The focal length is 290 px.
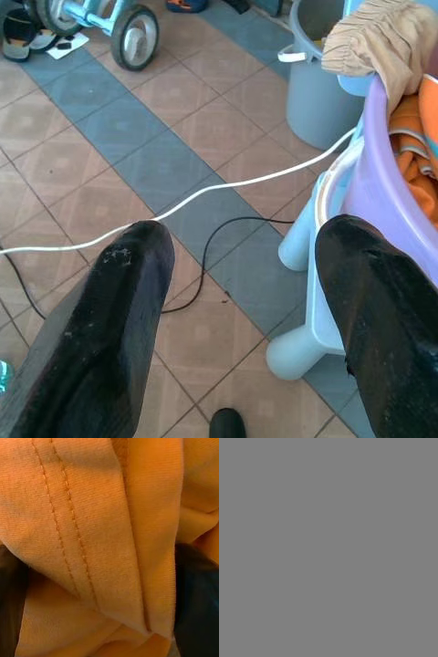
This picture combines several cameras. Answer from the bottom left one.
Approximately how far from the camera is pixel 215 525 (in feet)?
0.34

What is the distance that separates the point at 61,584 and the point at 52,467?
0.107 feet

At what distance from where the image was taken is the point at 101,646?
114 millimetres

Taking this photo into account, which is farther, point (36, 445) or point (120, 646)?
point (120, 646)

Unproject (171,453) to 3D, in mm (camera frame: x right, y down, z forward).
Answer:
(14, -22, 69)

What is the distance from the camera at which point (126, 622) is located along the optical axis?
0.281 ft

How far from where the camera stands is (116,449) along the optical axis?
0.07 meters

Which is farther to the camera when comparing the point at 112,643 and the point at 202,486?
the point at 112,643

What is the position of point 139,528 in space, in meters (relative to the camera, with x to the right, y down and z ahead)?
(0.007, -0.005, 0.071)

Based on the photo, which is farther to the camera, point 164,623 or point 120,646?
point 120,646

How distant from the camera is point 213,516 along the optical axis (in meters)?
0.10

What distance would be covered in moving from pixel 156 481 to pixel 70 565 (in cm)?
2.9

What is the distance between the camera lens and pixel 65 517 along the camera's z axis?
67mm

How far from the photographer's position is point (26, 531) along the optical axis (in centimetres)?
7.0

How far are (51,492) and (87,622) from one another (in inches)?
1.77

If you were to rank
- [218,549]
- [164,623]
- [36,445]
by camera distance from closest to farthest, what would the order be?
[36,445] < [164,623] < [218,549]

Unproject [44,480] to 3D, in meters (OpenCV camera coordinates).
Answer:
(-0.015, -0.015, 0.064)

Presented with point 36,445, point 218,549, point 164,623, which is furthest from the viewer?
point 218,549

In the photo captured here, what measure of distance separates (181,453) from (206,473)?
1.9 centimetres

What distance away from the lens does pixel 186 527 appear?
0.09 metres

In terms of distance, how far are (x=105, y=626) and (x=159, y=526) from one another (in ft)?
0.13

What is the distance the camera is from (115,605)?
0.08 meters

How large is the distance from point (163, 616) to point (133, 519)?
2.9 cm
